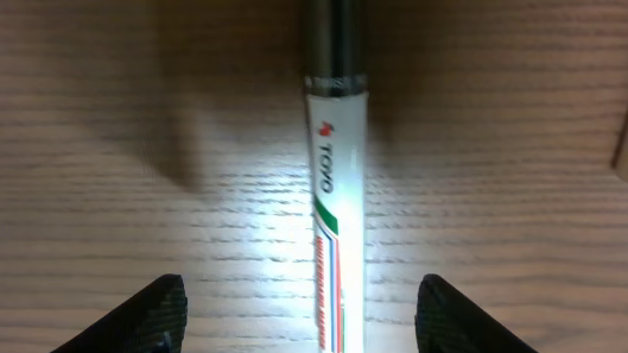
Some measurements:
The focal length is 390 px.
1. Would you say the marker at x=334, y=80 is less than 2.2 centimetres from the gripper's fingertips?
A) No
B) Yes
A
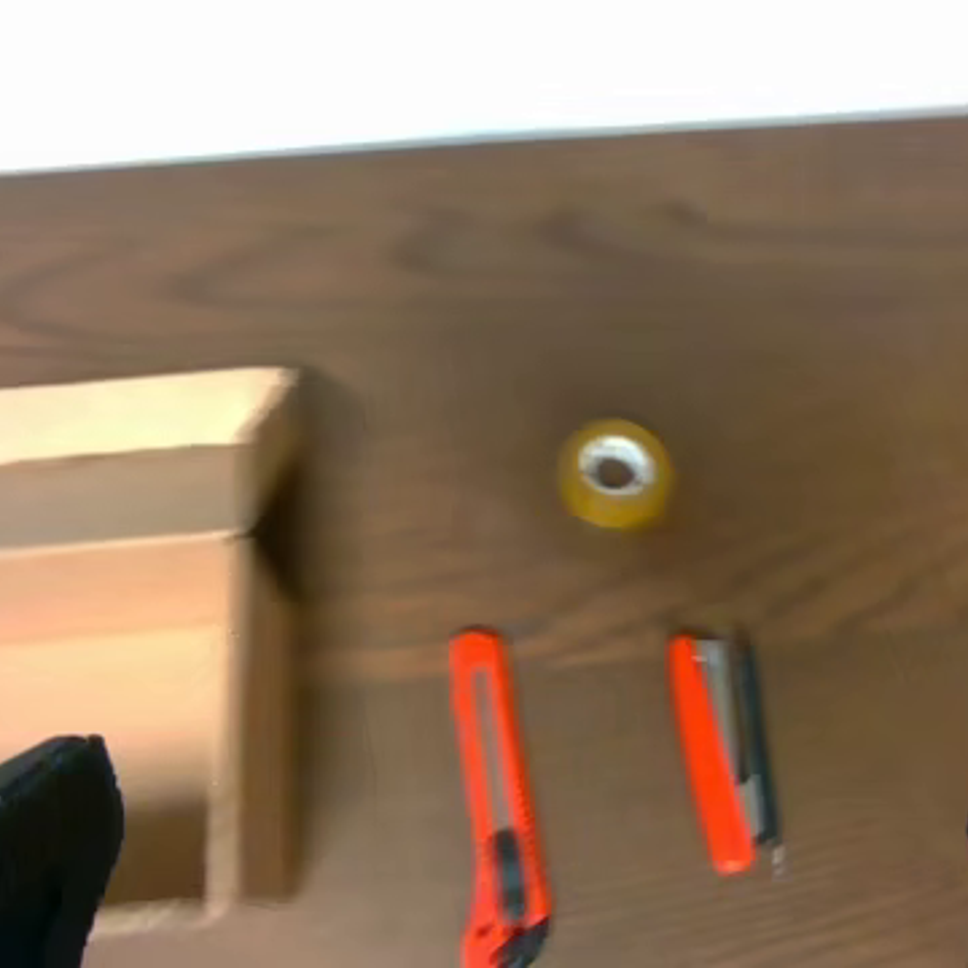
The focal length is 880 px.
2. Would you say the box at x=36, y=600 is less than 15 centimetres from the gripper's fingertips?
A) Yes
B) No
B
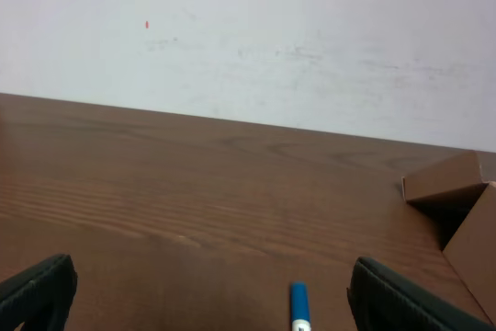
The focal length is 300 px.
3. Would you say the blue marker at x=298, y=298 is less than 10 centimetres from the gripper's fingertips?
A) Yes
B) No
B
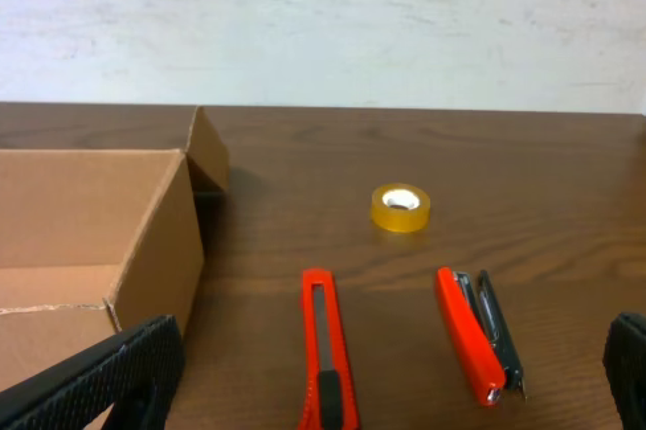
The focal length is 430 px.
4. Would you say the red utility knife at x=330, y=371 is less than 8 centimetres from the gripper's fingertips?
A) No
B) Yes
A
